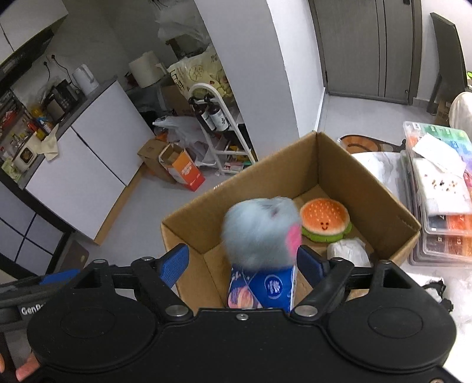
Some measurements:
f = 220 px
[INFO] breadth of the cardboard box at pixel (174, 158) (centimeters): 15
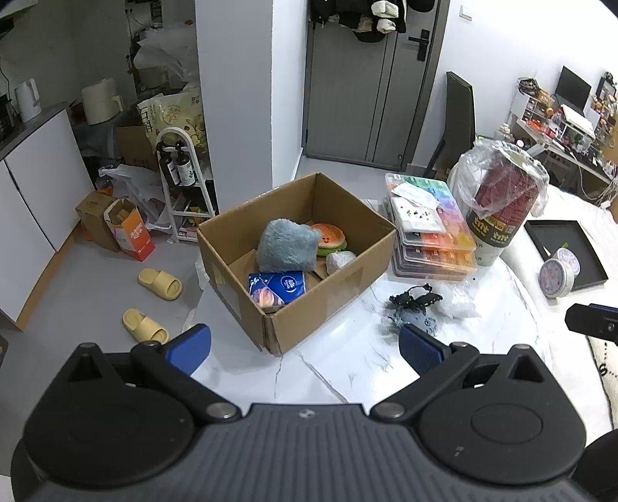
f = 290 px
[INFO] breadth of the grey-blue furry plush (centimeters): 7
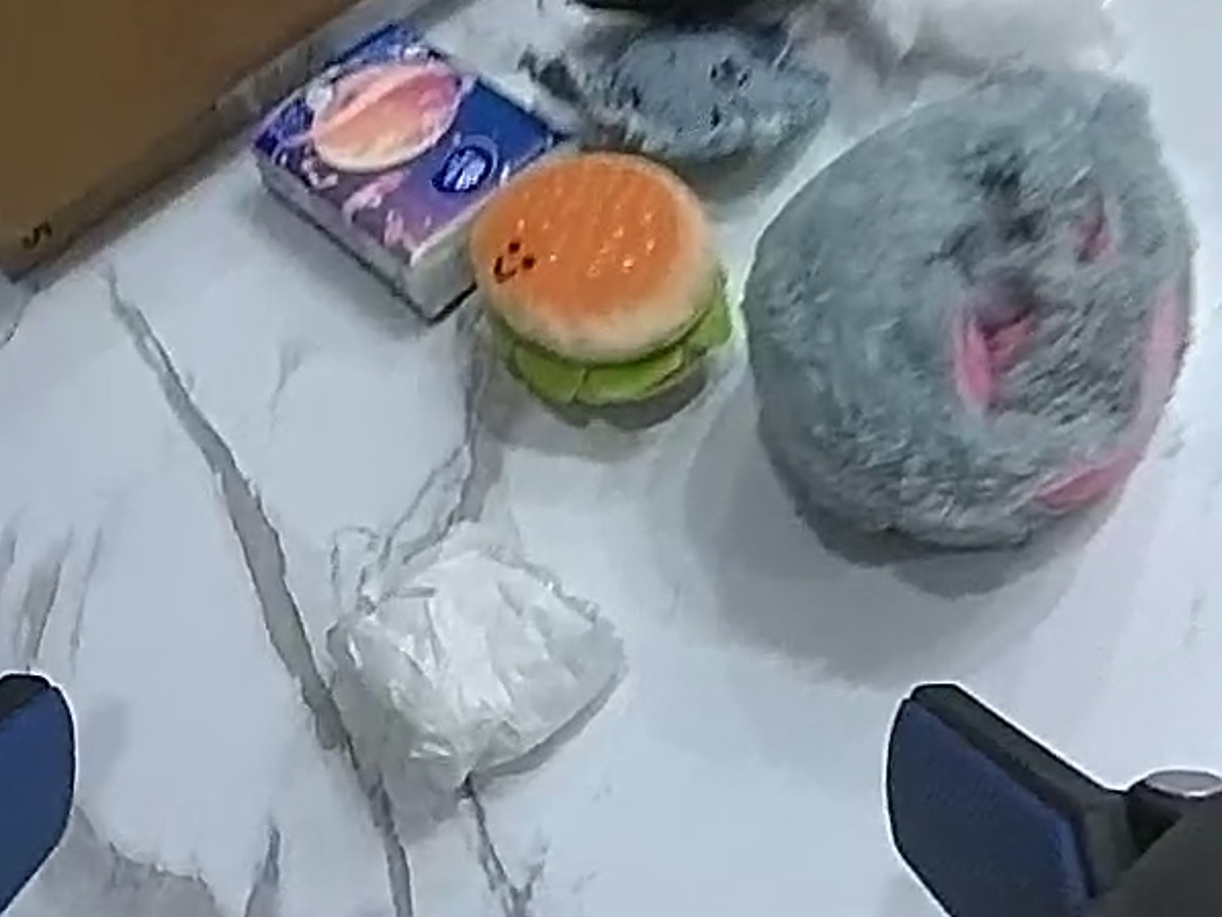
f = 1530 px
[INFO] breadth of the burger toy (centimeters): 5
